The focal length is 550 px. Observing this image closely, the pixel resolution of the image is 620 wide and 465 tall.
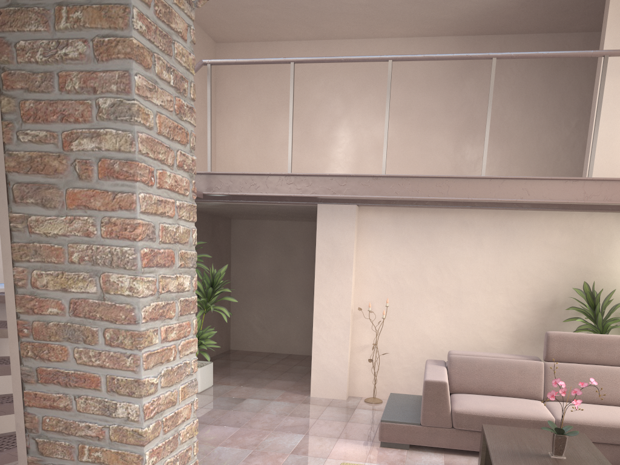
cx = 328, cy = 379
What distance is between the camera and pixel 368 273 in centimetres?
581

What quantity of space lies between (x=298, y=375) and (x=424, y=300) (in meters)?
2.10

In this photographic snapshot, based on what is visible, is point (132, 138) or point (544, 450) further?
point (544, 450)

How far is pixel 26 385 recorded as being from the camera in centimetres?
174

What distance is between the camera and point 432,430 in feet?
14.2

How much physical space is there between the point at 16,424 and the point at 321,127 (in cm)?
665

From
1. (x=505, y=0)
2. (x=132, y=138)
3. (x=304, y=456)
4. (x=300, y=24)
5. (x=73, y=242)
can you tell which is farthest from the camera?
(x=300, y=24)

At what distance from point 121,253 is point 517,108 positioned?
675 cm

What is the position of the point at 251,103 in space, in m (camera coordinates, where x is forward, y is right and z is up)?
(7.45, -1.05, 3.74)

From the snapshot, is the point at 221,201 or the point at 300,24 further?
the point at 300,24

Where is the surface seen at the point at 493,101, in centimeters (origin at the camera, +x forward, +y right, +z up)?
(688, 206, 348)

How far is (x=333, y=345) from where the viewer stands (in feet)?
19.2

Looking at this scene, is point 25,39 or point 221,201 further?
point 221,201

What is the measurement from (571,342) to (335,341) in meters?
2.31

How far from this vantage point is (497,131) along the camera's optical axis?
694cm

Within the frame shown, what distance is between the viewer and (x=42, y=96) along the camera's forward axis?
1.54 meters

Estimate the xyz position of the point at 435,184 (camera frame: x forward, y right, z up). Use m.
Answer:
(4.84, 0.94, 1.71)

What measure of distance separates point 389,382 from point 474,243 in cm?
170

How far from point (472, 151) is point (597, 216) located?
2343 millimetres

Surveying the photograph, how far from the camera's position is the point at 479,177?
4.73 m

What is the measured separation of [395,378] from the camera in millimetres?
5972

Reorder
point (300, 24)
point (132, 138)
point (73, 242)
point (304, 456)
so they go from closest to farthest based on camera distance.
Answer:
1. point (132, 138)
2. point (73, 242)
3. point (304, 456)
4. point (300, 24)

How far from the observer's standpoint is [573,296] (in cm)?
546
